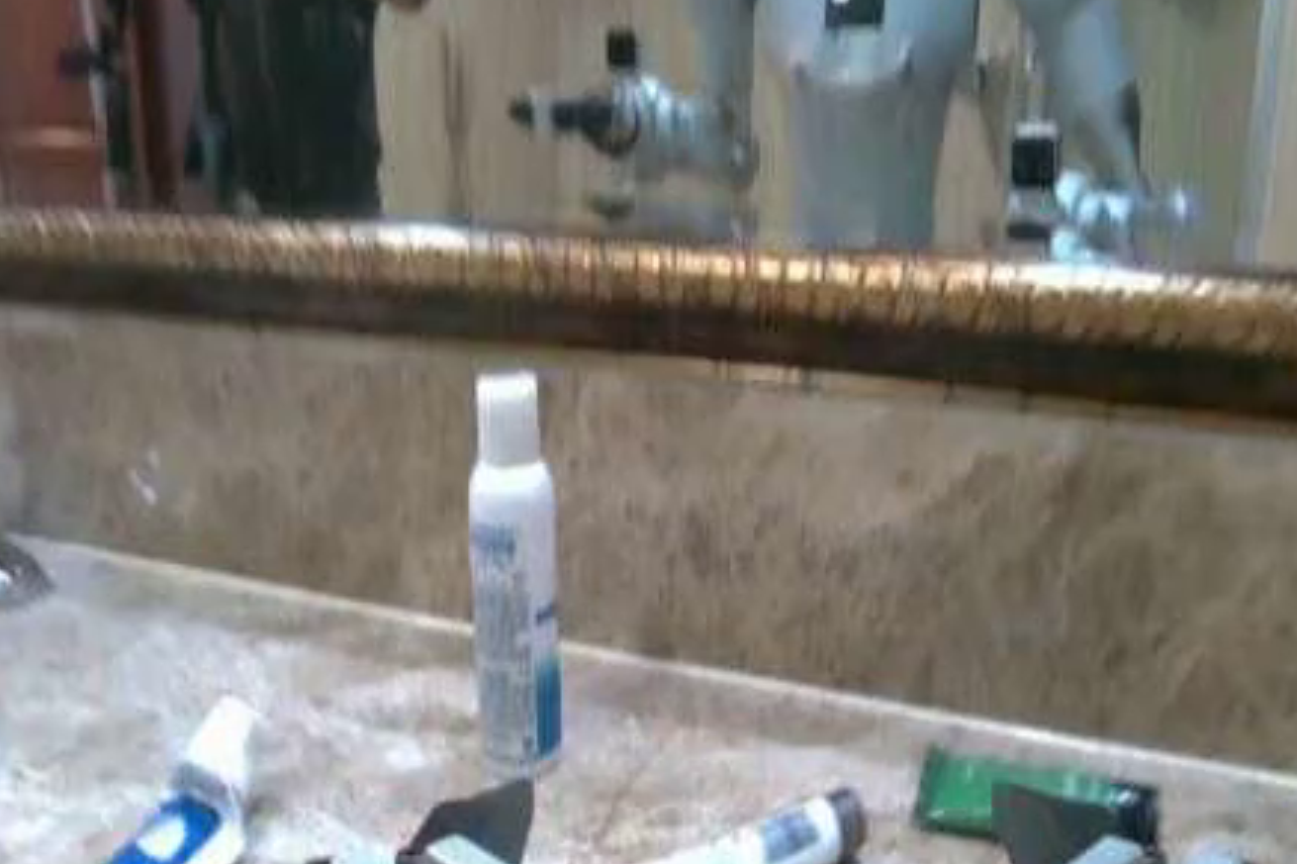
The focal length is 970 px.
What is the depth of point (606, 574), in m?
0.553
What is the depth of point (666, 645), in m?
0.550
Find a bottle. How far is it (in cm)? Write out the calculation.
Position in the image: (511, 491)
Opposite edges: (474, 575), (554, 573)
Apparent size = √((554 - 474)² + (575 - 573)²) = 80 px
True size ≈ 3.6 cm
Distance from the camera = focal length × true size / apparent size = 970 × 3.6 / 80 = 43.6 cm
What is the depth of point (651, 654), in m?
0.554
